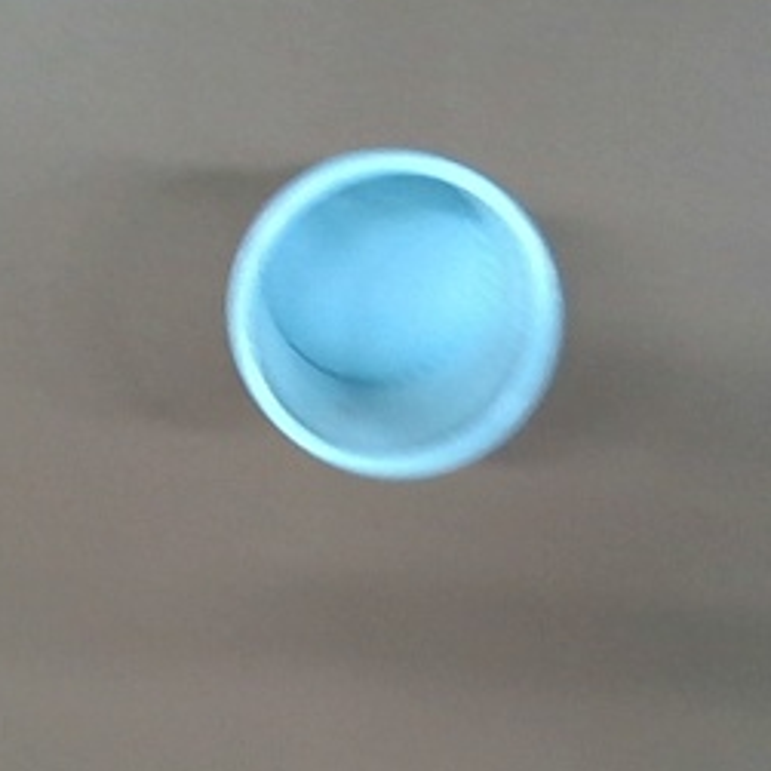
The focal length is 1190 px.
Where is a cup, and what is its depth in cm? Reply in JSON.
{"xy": [394, 293], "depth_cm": 42.2}
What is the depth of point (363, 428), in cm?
37.2
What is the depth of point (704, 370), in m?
0.44
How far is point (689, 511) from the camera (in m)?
0.46
